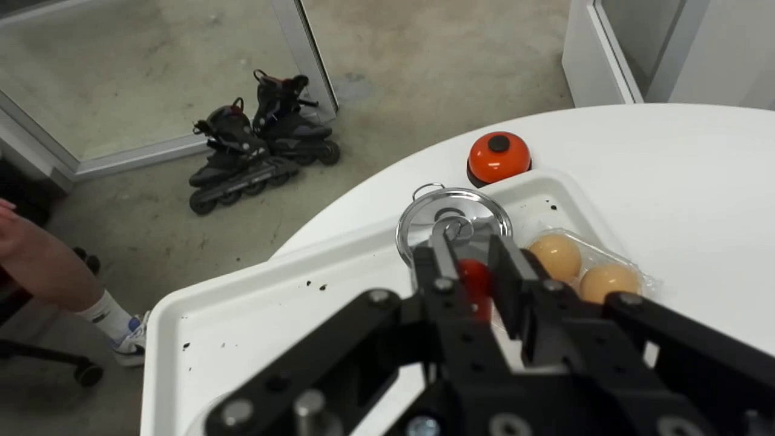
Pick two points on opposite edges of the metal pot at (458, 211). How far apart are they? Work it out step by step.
True size ≈ 9.6 cm
Edges: (397, 226), (510, 220)
Size in the image = √((510 - 397)² + (226 - 220)²) = 113 px
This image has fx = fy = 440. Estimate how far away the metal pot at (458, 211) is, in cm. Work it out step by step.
Depth = focal length · true size / size in the image = 440 · 9.6 / 113 = 37.4 cm
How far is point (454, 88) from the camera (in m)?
1.63
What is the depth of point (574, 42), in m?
1.33
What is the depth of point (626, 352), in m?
0.10
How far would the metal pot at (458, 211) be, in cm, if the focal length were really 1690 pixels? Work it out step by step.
Depth = focal length · true size / size in the image = 1690 · 9.6 / 113 = 143.6 cm
